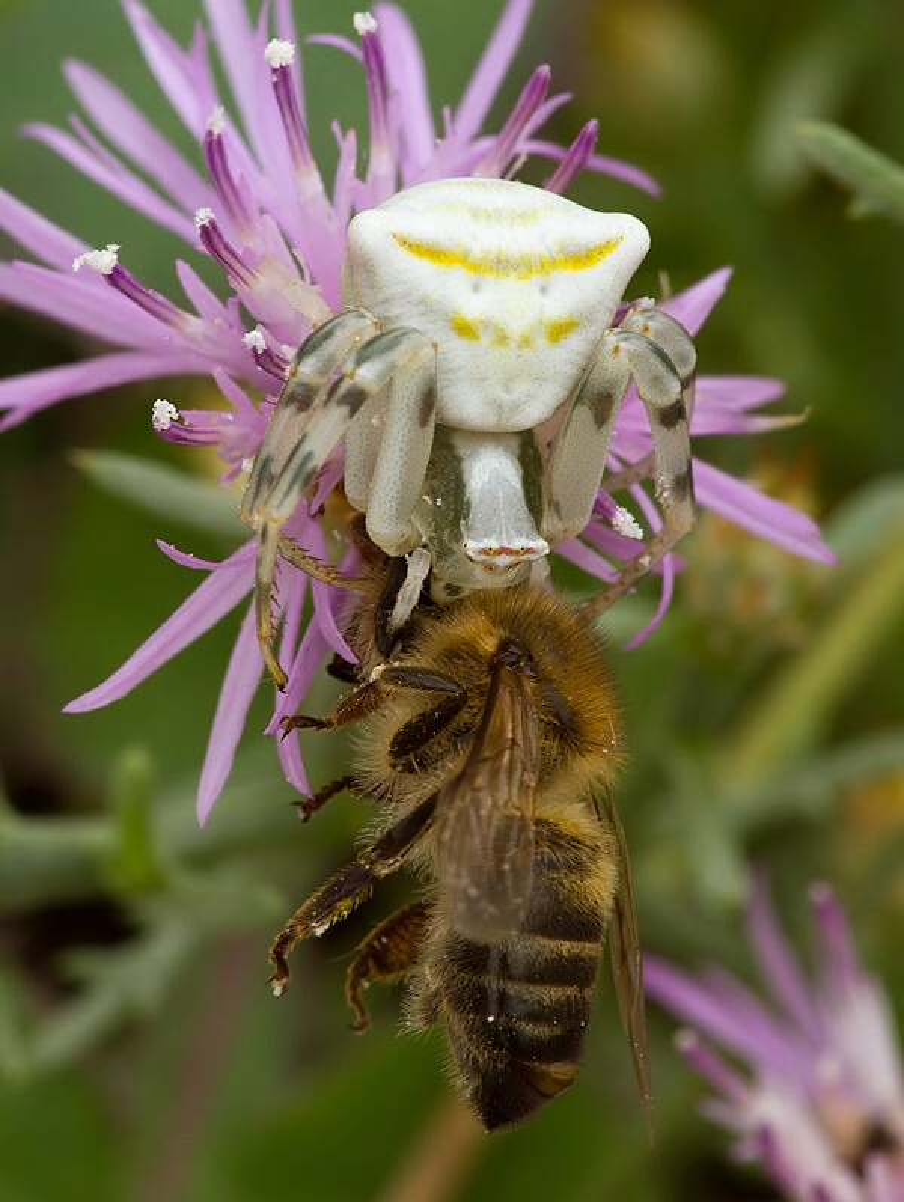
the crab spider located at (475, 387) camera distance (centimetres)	7
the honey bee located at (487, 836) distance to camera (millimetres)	62
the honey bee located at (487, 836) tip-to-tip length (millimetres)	11
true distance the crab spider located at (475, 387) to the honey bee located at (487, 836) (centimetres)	1
